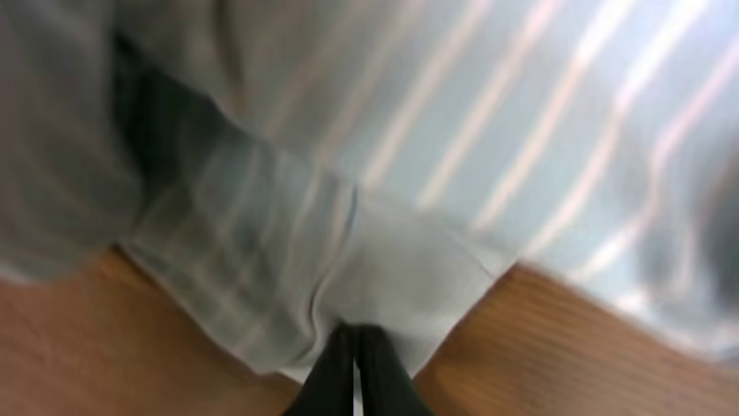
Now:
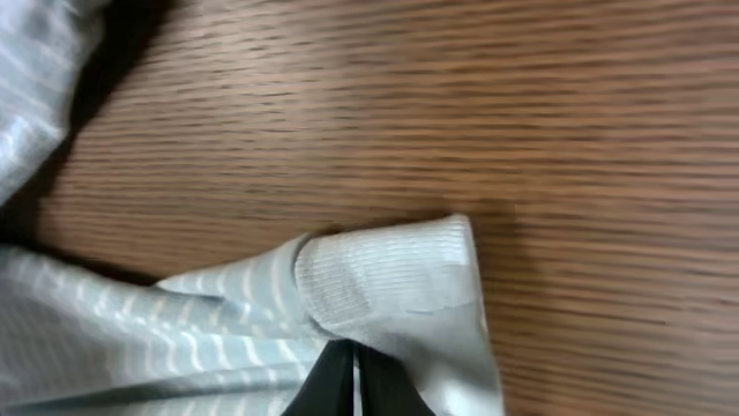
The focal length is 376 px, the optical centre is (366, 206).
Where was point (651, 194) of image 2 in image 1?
out of view
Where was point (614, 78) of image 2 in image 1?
out of view
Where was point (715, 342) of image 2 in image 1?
out of view
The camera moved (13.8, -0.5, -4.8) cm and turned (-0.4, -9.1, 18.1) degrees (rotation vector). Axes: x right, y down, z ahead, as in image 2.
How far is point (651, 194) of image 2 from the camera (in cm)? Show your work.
Same point in image 1: out of view, so can't triangulate
Depth ≈ 6.3 cm
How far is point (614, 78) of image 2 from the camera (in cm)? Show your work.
Same point in image 1: out of view, so can't triangulate
Depth ≈ 6.0 cm
